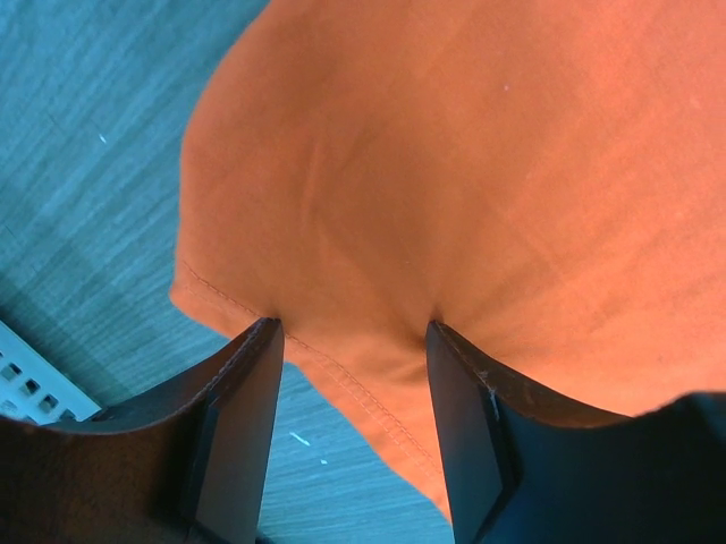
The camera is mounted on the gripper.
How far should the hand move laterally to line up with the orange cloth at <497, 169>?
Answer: 38 millimetres to the right
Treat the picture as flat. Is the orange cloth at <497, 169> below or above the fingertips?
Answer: above
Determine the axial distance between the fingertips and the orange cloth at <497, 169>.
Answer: 14 millimetres
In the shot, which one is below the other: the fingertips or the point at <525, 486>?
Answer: the point at <525, 486>
